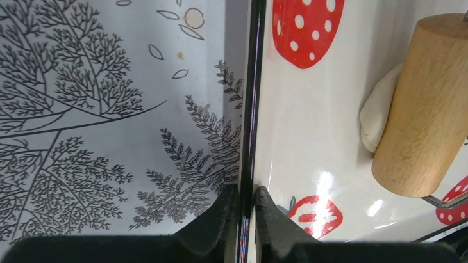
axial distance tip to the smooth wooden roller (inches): 1.0
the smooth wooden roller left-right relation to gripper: right
